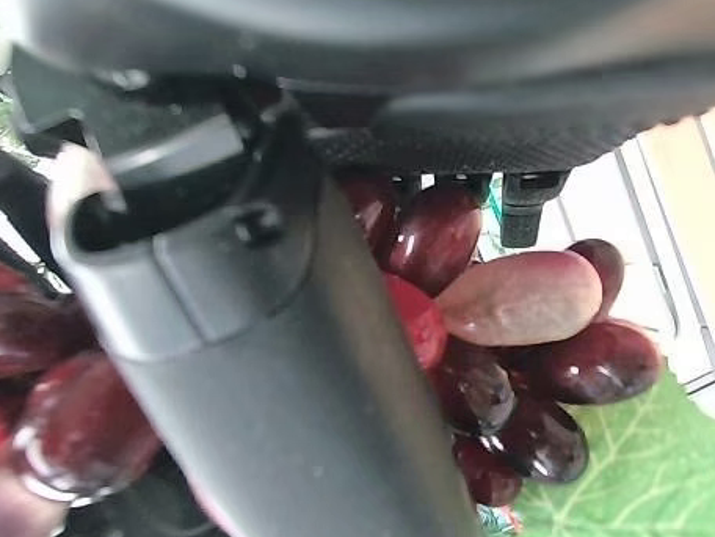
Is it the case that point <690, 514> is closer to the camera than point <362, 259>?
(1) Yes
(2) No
2

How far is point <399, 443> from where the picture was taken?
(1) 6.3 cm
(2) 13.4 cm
1

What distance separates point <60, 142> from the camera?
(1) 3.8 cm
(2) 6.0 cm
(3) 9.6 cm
2

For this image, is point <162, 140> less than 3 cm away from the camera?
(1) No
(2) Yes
1

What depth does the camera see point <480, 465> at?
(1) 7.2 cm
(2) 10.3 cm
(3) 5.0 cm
2

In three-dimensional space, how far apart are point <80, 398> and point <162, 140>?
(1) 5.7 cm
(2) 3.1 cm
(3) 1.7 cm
1

